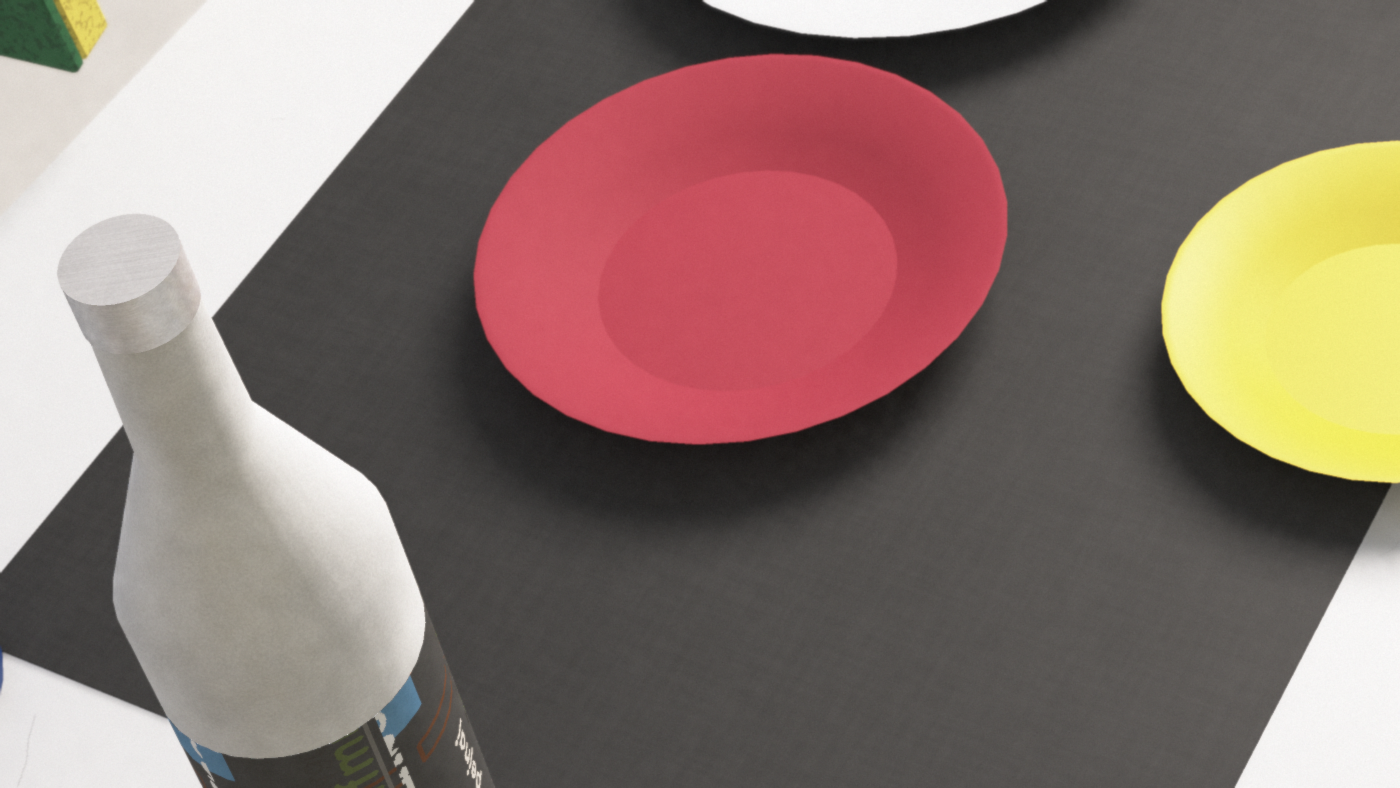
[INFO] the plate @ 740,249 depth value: 1.116 meters
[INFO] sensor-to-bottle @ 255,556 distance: 0.774 meters
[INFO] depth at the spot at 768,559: 1.023 meters
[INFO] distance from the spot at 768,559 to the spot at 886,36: 0.256 meters
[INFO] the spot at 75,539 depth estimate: 1.082 meters
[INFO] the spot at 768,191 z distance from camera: 1.133 meters
